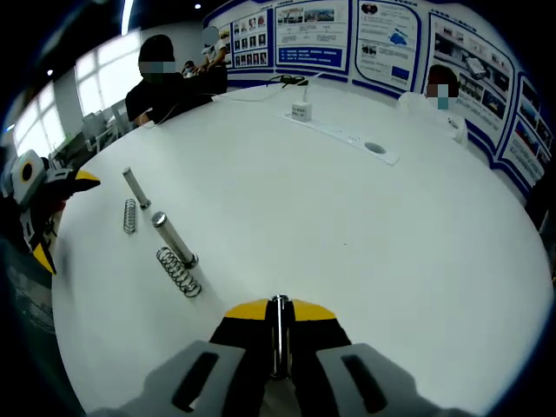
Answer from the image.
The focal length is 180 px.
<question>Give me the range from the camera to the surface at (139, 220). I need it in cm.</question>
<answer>17.2</answer>
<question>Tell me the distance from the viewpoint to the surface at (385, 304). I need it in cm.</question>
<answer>11.4</answer>
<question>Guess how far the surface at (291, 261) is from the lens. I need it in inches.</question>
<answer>5.6</answer>
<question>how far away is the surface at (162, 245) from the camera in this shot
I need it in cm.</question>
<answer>15.1</answer>
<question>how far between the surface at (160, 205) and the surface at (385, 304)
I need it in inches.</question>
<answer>10.0</answer>
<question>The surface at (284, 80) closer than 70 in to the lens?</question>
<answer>yes</answer>
